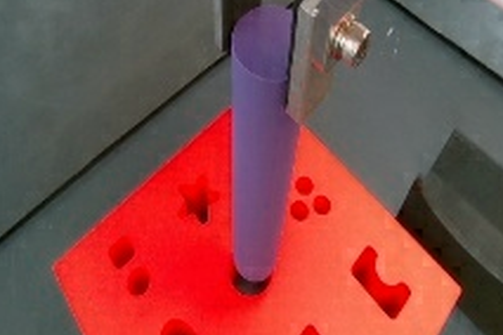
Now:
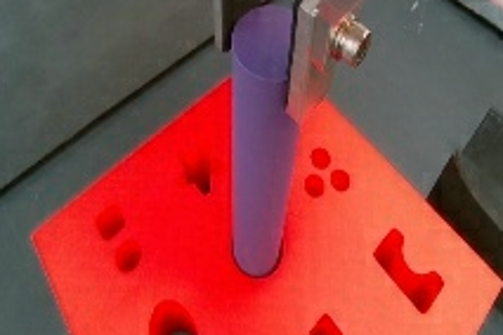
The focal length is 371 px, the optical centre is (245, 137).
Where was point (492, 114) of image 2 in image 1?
[455, 135]
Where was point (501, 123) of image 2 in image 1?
[464, 143]
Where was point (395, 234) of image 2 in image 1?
[369, 251]
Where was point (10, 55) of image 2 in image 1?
[24, 101]
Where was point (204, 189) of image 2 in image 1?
[202, 219]
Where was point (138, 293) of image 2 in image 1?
[148, 314]
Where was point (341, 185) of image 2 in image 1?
[322, 209]
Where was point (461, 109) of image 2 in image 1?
[432, 130]
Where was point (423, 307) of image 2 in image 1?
[393, 314]
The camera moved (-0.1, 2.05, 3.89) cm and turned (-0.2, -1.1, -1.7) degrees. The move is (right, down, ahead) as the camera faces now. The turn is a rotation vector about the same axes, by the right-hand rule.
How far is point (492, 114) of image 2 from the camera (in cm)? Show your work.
Match in image 1: (455, 135)
Lens distortion: small, but non-square pixels can throw off triangulation
Depth ≈ 32.7 cm
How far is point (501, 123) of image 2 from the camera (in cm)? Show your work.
Match in image 1: (464, 143)
Lens distortion: small
Corrected for the turn = (464, 143) rotated by (0.2, 1.1, 1.7) degrees = (473, 148)
Shift in x = 473 − 501 = -28 px
Pixels from centre = 473 − 245 = 228 px
Depth = (focal length × move right − pixels from centre × move ahead) / shift = (371 × (-0.1) − 228 × 3.89) / (-28) = (-37.1 − 886.92) / (-28) = -924.02 / (-28) = 33.0 cm
